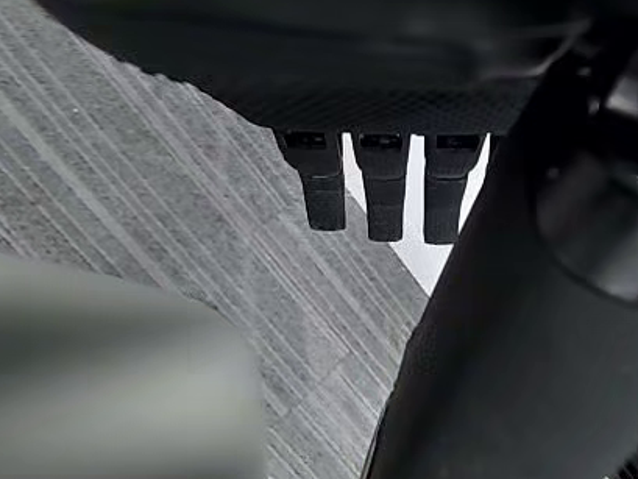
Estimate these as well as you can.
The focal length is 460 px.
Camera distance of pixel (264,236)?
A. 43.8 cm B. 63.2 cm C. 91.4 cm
B.
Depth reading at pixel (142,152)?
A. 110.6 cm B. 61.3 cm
B.
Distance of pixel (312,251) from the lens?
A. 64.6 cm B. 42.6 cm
A.
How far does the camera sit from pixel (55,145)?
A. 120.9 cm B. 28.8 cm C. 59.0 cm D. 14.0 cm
C.
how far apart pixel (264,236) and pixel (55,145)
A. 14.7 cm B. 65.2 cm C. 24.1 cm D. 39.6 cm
C.
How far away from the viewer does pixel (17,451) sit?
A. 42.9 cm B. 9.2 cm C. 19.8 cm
C.
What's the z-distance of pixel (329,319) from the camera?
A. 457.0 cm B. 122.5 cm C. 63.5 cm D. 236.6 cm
C.
